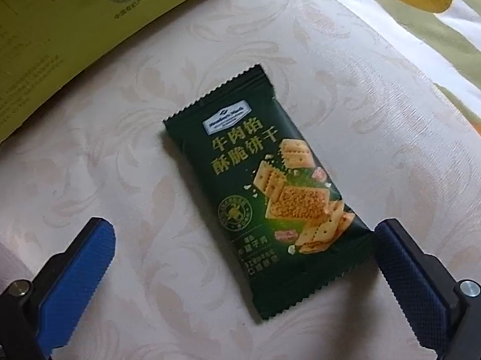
[request] 60 mm wide hole, the dark green packet at (284,216) pass or not
Write 1 for yes and 0 for no.
[reply] 1
[request] What's the depth to the dark green packet at (284,216)? Report lengths in mm.
[reply] 109
